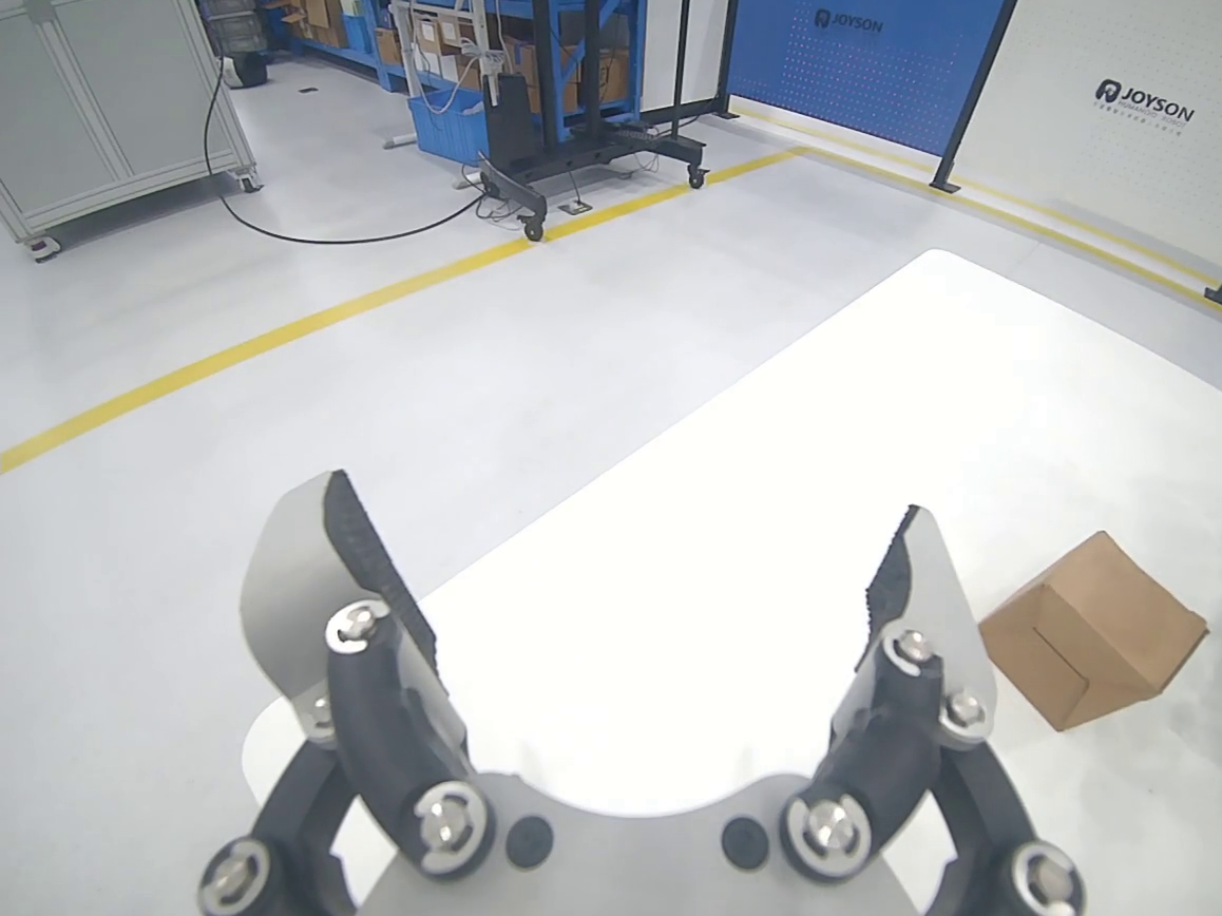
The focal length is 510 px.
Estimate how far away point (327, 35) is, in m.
3.506
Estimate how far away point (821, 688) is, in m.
0.323
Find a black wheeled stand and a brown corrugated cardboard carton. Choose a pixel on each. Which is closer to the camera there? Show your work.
Black wheeled stand: at (597, 142), depth ≈ 227.0 cm
Brown corrugated cardboard carton: at (1090, 638), depth ≈ 28.3 cm
Compare the depths: 28.3 < 227.0
Answer: brown corrugated cardboard carton
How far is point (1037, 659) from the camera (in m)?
0.317
